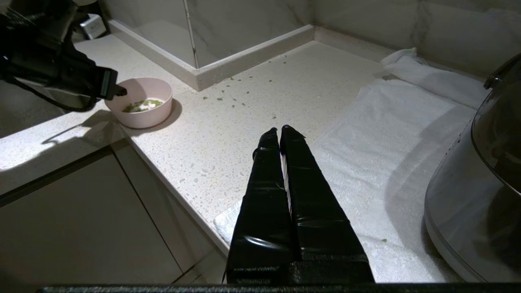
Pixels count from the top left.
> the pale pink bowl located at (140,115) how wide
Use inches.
4.6
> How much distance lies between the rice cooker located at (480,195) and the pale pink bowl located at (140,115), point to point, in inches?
18.6
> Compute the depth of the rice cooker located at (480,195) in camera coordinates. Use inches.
9.0
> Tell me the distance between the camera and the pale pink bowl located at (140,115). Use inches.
18.1
